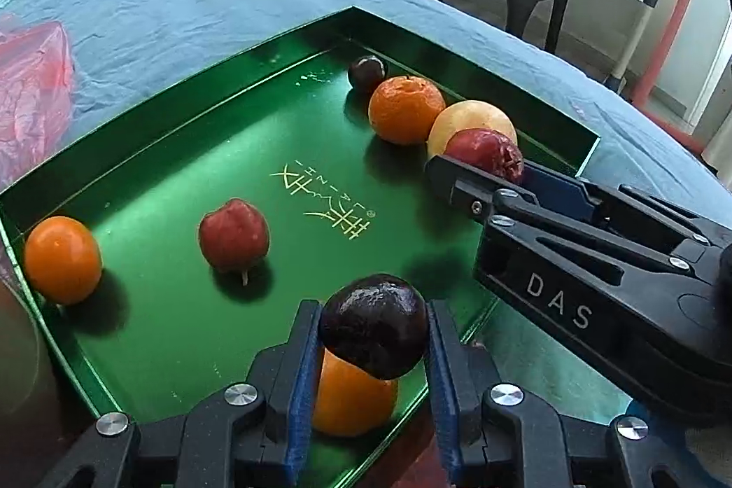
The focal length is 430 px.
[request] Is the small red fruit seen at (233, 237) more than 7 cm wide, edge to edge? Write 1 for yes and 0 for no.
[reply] 0
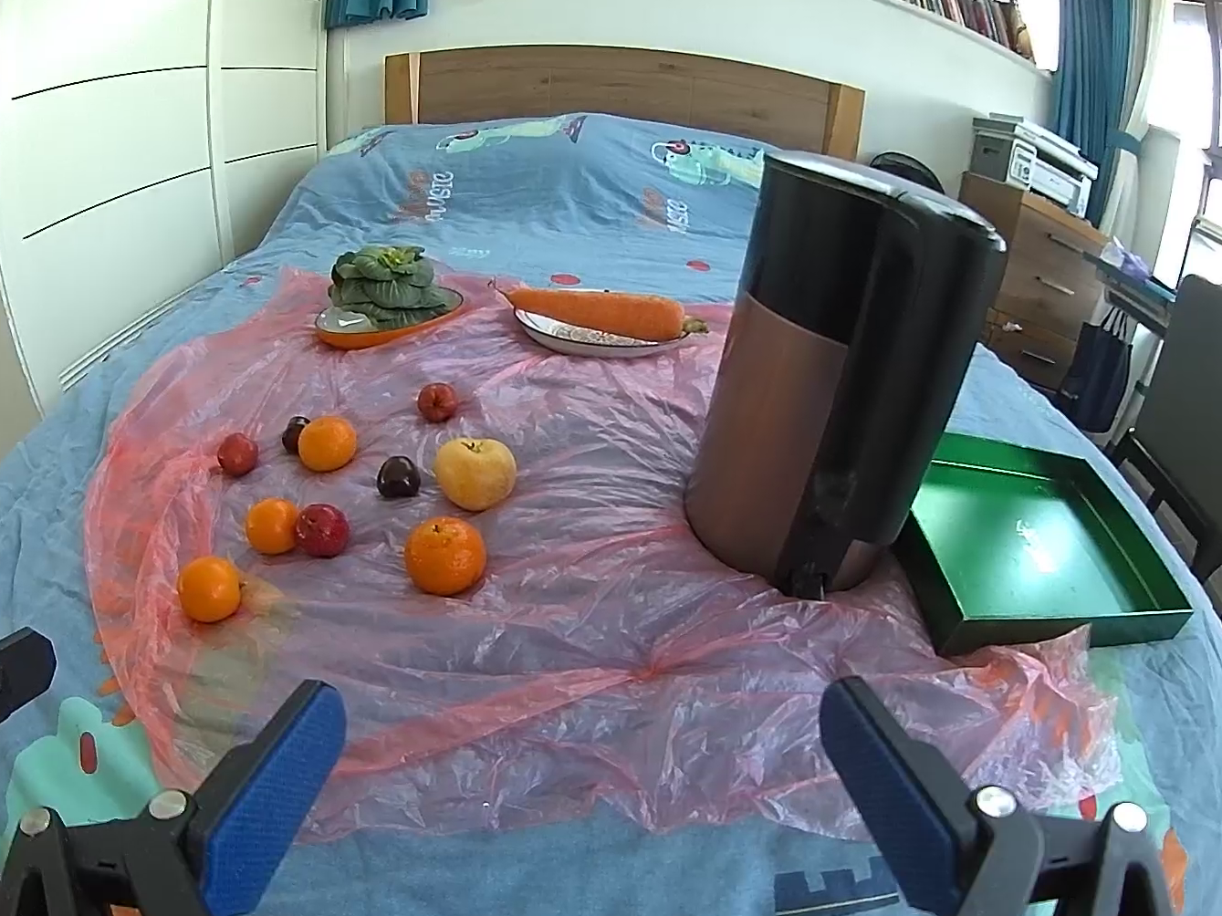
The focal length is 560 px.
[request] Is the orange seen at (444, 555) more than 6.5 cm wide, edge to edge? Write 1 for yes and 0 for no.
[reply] 0
